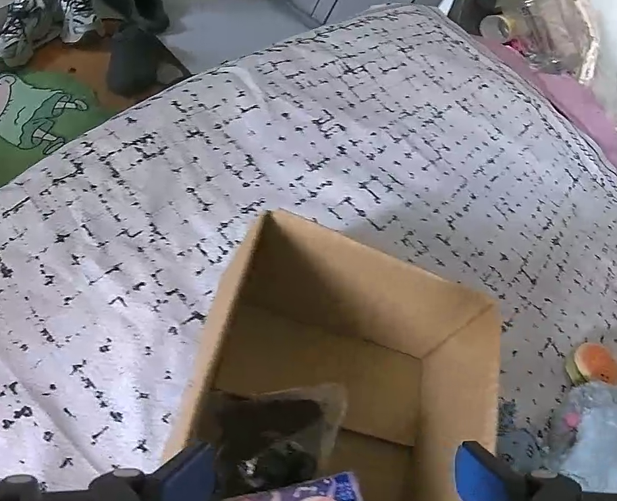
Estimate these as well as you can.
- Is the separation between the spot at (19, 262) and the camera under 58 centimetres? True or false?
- True
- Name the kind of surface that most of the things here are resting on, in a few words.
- A white cloth with a dark pattern.
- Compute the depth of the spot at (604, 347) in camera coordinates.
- Approximately 44 centimetres
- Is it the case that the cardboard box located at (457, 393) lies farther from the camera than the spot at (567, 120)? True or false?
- False
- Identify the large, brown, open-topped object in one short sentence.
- It is an open cardboard box.
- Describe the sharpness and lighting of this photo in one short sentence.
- The photo is slightly soft, with fairly even, bright lighting.
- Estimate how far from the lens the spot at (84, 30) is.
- Approximately 104 centimetres
